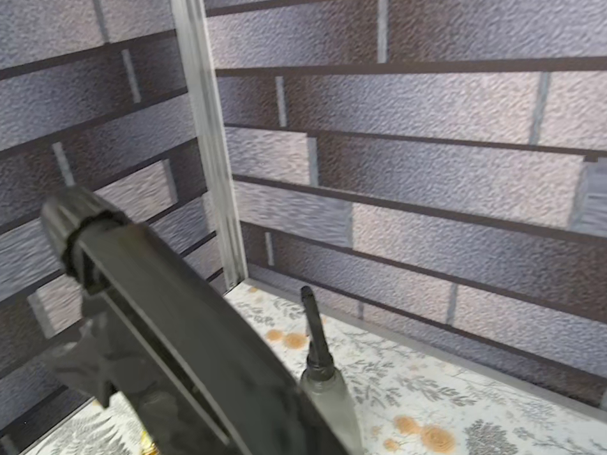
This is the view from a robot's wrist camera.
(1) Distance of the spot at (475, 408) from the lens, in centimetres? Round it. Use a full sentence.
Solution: Seen from the camera, the spot at (475, 408) lies at a depth of 59 centimeters.
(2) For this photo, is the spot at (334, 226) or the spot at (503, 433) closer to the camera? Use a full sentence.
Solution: Between the spot at (334, 226) and the spot at (503, 433), the one that comes first in depth is the spot at (503, 433).
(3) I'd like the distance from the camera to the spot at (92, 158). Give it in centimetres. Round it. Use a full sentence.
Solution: The distance between the camera and the spot at (92, 158) comes out to 63 centimeters.
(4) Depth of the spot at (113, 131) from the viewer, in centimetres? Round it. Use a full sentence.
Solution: By my estimate, the spot at (113, 131) is 65 centimeters from the camera.
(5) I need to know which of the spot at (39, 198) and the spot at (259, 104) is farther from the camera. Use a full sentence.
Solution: Measured from the camera, the farther of the spot at (39, 198) and the spot at (259, 104) is the spot at (259, 104).
